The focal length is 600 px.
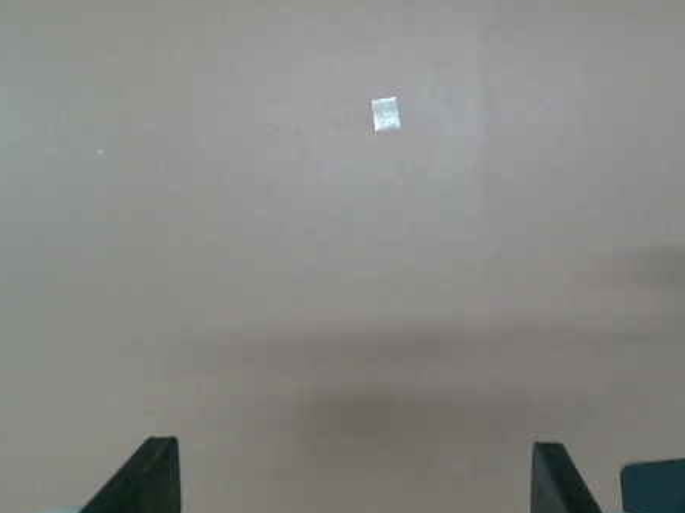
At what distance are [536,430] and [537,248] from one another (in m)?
0.18

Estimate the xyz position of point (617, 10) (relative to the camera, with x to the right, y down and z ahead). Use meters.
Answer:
(0.256, -0.230, 0.525)

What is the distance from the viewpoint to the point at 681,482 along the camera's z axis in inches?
21.96

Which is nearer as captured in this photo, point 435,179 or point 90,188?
point 435,179

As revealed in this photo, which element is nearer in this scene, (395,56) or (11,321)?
(395,56)

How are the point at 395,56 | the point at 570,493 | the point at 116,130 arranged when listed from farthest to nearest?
the point at 116,130, the point at 395,56, the point at 570,493

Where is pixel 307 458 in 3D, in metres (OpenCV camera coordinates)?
(-0.033, 0.198, 0.602)

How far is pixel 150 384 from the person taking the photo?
615 millimetres

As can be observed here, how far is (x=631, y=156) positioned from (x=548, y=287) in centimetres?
14.7

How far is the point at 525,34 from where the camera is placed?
538 mm

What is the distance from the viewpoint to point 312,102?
56.9cm

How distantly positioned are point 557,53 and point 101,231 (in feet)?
1.55

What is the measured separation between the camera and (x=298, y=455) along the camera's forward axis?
60.3 centimetres

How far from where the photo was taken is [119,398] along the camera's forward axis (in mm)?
620

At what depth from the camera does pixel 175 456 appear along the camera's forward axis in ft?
0.52

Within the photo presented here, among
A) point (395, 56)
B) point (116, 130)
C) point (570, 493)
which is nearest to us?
point (570, 493)

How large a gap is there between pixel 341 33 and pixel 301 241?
20.2 centimetres

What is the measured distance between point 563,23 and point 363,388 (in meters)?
0.40

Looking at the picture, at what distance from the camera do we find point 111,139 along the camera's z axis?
596mm

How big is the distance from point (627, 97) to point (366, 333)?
334 mm

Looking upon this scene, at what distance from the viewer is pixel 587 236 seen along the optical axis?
0.55 meters

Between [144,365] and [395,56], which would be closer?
[395,56]

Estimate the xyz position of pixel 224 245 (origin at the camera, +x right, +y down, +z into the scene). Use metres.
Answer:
(-0.113, -0.011, 0.593)
